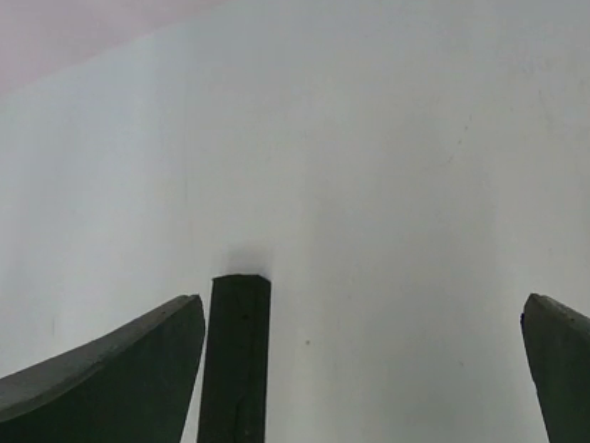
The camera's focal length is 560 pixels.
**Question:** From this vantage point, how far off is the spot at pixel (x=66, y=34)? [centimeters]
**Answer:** Depth: 78.0 centimeters.

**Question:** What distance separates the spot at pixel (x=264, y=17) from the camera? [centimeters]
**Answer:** 68.6 centimeters or so.

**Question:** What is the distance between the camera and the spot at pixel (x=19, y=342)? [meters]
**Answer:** About 0.698 meters.

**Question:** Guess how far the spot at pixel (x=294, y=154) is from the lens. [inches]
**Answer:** It's roughly 23.3 inches from the lens.

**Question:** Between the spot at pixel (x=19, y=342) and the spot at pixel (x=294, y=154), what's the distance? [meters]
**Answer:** I'd say 0.404 meters.

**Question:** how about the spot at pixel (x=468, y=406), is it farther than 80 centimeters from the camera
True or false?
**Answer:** false

